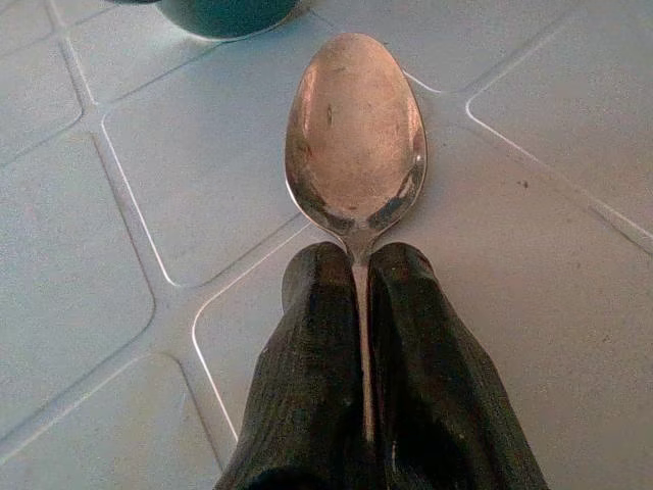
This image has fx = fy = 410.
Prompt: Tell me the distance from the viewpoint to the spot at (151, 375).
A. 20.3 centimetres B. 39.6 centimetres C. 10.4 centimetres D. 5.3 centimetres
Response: C

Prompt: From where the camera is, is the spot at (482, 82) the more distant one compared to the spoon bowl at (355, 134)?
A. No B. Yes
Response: B

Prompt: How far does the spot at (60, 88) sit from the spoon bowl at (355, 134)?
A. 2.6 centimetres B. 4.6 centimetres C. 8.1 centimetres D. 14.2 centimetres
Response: D

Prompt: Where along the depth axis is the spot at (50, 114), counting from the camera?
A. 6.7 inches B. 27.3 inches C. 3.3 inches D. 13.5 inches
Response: A

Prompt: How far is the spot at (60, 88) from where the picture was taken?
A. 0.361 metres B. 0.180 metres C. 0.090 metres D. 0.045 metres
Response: B

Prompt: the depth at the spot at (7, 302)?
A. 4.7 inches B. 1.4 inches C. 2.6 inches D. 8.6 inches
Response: A

